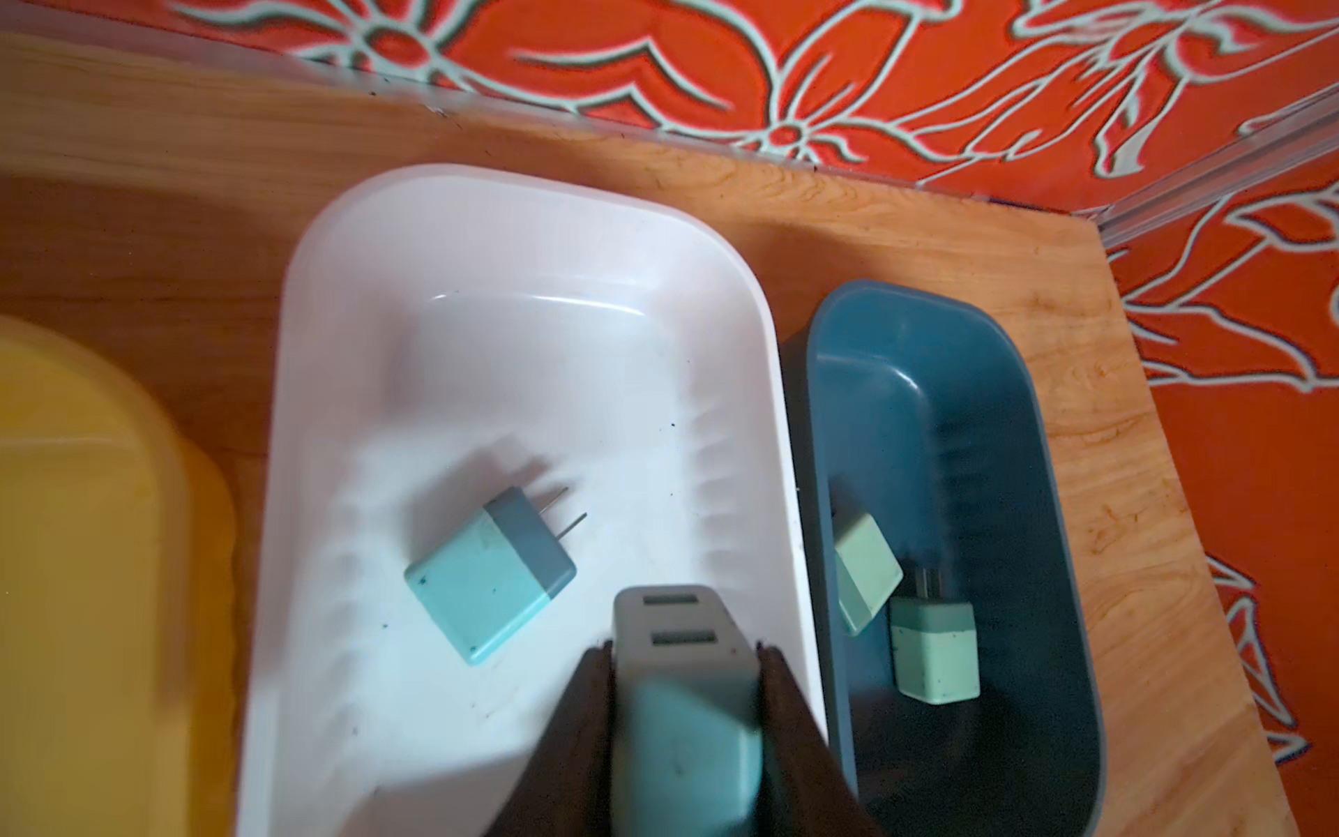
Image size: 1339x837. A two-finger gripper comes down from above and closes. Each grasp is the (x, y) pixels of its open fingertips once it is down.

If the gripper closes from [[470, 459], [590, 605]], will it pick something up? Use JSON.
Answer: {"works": true}

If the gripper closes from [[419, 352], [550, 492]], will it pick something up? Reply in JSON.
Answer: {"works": false, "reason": "slips"}

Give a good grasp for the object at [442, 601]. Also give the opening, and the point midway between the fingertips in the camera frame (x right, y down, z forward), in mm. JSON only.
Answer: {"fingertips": [[444, 490], [545, 640]], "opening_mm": 68, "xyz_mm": [-71, 59, 184]}

